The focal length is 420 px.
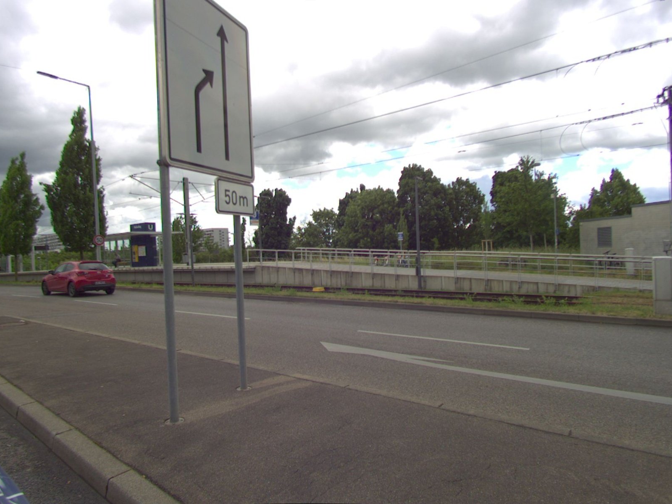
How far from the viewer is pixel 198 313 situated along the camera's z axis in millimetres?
11319

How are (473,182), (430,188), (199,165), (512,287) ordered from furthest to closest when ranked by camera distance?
(473,182) > (430,188) > (512,287) > (199,165)

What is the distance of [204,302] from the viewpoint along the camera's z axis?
13930 millimetres

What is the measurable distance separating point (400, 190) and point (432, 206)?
4.04m

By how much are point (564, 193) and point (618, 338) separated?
31.8 metres

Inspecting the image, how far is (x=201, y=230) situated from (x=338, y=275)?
36.6 metres

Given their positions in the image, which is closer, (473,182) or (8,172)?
(8,172)

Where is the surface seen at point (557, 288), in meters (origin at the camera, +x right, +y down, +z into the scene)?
(7.86, 1.26, 15.35)

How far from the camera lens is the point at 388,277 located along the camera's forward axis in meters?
19.1

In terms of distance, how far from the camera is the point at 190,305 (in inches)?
506

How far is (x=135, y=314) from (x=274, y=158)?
28.7 ft

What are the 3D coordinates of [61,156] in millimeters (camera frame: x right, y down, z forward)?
(-16488, -5592, 24255)

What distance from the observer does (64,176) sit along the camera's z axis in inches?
977

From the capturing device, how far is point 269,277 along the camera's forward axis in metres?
23.4

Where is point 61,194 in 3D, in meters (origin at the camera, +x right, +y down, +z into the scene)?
(-16.26, -3.29, 23.90)

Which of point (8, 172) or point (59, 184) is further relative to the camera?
point (8, 172)

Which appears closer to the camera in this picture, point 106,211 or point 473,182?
point 106,211

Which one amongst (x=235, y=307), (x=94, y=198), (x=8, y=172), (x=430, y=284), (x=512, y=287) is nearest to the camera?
(x=235, y=307)

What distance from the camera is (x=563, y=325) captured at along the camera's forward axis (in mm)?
8504

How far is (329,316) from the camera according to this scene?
33.4 ft

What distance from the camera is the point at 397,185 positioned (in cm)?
4807

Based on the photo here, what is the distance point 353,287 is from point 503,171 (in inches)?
1224

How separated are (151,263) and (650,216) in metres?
34.8
